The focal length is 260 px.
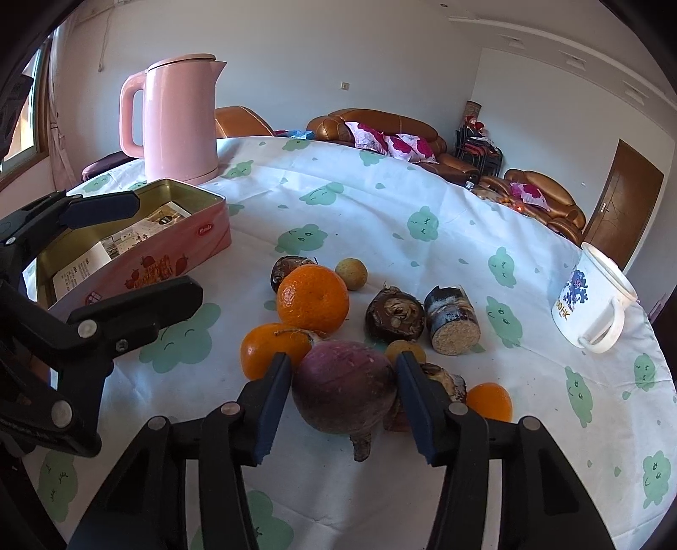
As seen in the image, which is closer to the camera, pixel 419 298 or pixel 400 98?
pixel 419 298

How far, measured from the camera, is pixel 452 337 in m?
0.167

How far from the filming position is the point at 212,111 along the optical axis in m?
0.311

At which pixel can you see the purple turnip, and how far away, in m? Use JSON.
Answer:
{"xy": [344, 388], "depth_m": 0.102}

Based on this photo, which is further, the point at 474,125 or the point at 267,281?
the point at 474,125

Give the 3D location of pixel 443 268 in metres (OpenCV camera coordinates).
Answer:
(0.108, -0.024, 0.261)

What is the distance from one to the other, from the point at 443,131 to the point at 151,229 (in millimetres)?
4307

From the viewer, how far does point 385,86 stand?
238.3 centimetres

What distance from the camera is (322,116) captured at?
227.1 centimetres

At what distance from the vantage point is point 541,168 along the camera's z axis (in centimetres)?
265.0

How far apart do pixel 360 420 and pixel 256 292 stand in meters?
0.131

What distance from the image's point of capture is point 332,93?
218.7 centimetres

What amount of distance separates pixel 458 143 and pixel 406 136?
54.79 inches

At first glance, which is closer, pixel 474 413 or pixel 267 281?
pixel 474 413

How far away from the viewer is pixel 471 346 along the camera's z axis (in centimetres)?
17.1

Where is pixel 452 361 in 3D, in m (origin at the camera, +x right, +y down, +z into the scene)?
(0.081, 0.051, 0.173)

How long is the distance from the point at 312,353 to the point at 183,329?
0.338ft

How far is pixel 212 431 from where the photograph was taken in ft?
0.201
